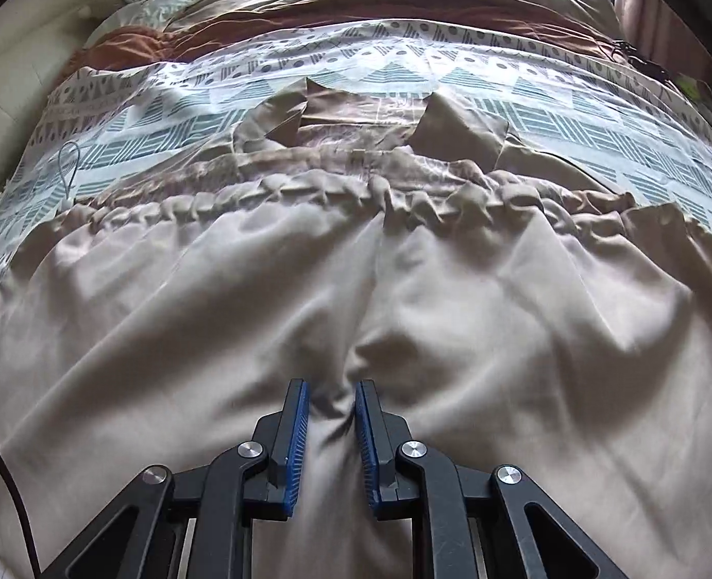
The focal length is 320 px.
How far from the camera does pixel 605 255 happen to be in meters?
0.147

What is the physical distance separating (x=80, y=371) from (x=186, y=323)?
0.207ft

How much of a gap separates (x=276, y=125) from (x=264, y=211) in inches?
3.84

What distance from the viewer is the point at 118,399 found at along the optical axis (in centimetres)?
10.9

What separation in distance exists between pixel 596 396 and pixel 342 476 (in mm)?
108

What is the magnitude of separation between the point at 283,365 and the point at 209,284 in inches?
1.88

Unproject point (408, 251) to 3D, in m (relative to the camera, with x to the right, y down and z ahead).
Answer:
(0.024, -0.018, 0.150)

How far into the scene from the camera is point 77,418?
0.327ft

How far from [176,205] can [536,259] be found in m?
0.199

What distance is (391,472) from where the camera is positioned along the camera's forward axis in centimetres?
7.1

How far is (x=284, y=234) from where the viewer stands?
0.482 ft

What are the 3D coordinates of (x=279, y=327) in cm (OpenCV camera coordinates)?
(-3.1, 1.5, 12.9)

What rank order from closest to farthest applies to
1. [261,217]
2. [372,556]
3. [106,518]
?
[106,518] < [372,556] < [261,217]

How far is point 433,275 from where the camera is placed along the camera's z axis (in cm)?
14.3

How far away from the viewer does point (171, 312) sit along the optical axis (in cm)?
12.2

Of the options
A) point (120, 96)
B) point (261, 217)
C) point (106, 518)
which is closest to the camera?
point (106, 518)

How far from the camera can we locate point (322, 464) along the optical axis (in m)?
0.095

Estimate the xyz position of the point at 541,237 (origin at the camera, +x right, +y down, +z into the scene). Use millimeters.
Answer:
(94, -27, 143)

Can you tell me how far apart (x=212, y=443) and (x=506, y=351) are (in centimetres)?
11.8

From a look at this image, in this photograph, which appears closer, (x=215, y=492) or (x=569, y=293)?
(x=215, y=492)

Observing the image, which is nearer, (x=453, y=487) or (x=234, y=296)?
(x=453, y=487)

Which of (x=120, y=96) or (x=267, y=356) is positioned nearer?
(x=267, y=356)

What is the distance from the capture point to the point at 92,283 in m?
0.141
